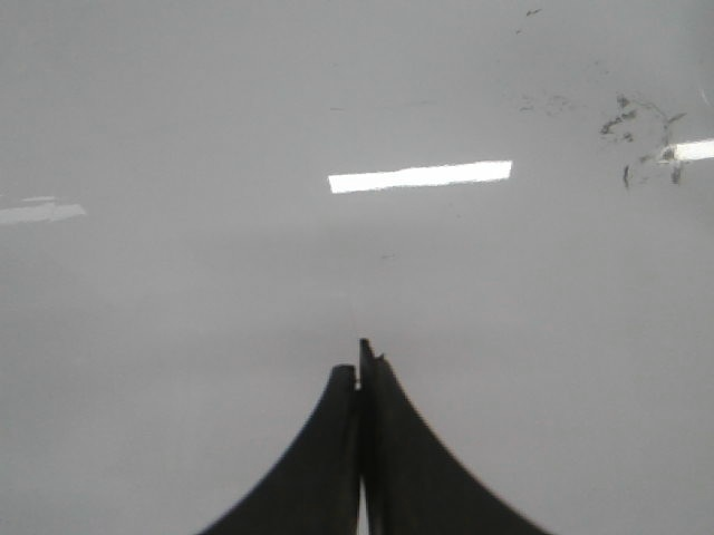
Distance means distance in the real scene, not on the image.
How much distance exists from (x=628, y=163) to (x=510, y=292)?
110 mm

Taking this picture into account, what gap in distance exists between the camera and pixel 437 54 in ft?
1.162

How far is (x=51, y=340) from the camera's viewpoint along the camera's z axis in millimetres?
382

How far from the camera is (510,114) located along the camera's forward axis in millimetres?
354

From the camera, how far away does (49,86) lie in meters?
0.371

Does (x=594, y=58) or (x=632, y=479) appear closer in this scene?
(x=594, y=58)

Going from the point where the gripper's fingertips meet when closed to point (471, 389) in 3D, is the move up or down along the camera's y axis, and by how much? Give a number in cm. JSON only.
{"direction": "down", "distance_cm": 5.8}

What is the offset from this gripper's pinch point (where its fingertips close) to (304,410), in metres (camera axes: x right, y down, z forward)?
(-0.037, 0.074, 0.258)

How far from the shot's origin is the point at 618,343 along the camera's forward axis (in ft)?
1.188

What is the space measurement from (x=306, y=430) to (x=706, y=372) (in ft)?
1.208

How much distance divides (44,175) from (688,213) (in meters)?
0.424

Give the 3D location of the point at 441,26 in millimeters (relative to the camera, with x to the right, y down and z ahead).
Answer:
(56, -146, 353)

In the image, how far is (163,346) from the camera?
377 mm

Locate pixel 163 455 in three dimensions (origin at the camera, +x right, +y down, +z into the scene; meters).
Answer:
(-0.132, 0.139, 0.384)

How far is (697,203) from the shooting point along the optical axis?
0.353m

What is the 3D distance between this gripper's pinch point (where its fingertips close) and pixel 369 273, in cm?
24.9

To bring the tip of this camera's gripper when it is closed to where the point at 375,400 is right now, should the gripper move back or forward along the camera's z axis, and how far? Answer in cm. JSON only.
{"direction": "back", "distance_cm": 2.1}

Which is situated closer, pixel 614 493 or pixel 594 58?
pixel 594 58

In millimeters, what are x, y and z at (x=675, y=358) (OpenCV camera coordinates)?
(210, 68, 362)

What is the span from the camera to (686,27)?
1.137 feet

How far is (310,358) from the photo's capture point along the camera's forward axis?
0.372 m

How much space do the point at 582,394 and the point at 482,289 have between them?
0.096 m

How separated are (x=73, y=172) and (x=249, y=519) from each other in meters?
0.366

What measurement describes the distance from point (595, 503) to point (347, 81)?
0.327 m
